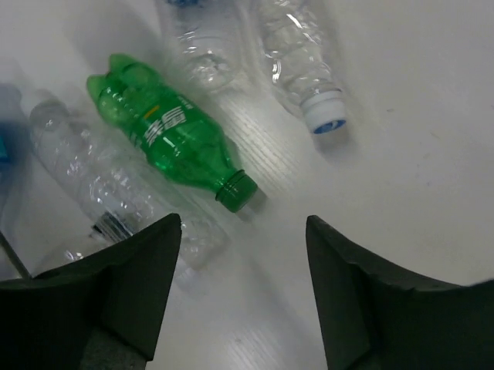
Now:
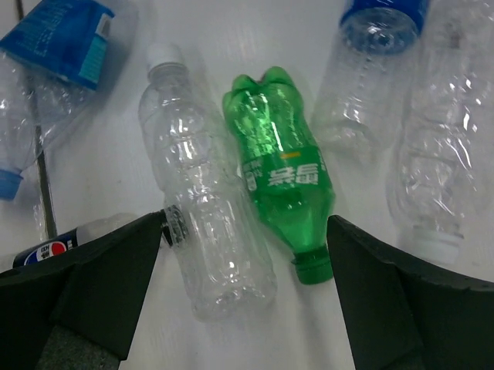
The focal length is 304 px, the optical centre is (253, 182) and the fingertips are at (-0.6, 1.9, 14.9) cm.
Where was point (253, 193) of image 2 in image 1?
[148, 161]
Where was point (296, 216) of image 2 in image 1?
[193, 159]
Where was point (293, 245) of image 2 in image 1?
[209, 186]
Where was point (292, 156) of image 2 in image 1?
[153, 111]
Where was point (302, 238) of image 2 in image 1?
[210, 175]
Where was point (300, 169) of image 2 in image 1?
[165, 118]
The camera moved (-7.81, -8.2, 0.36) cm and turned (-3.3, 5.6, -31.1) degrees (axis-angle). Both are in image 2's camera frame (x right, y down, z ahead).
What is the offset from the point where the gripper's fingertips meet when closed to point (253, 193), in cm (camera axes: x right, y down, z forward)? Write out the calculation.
Match in image 1: (148, 161)
Lens distortion: small
Without the rotation = (148, 161) rotated by (3.3, -5.6, 31.1) degrees = (146, 81)
Parallax in y = 81 - 193 = -112 px
Pixels from centre = 81 - 182 = -101 px
Depth = (focal length * move down - pixels from centre * move ahead) / parallax = (304 * (-8.2) - (-101) * 0.36) / (-112) = (-2492.8 - (-36.36)) / (-112) = -2456.44 / (-112) = 21.9 cm
Right of the camera = (x - centre x) * depth / focal length = (253 - 253) * 21.9 / 304 = 0.0 cm
Down from the camera = (y - centre y) * depth / focal length = (193 - 182) * 21.9 / 304 = 0.8 cm
Offset = (right, down, depth) - fingertips = (0.0, 0.8, 21.9) - (-0.6, 1.9, 14.9) = (0.6, -1.1, 7.0) cm
Between the fingers? no
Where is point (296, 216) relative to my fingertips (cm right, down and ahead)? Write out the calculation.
Match in image 1: (193, 159)
Lens distortion: small
Without the rotation = (193, 159) rotated by (3.3, -5.6, 31.1) degrees = (188, 105)
Parallax in y = 105 - 216 = -111 px
Pixels from centre = 105 - 182 = -77 px
Depth = (focal length * move down - pixels from centre * move ahead) / parallax = (304 * (-8.2) - (-77) * 0.36) / (-111) = (-2492.8 - (-27.72)) / (-111) = -2465.08 / (-111) = 22.2 cm
Right of the camera = (x - centre x) * depth / focal length = (296 - 253) * 22.2 / 304 = 3.1 cm
Down from the camera = (y - centre y) * depth / focal length = (216 - 182) * 22.2 / 304 = 2.5 cm
Offset = (right, down, depth) - fingertips = (3.1, 2.5, 22.2) - (-0.6, 1.9, 14.9) = (3.7, 0.6, 7.3) cm
Between the fingers? no
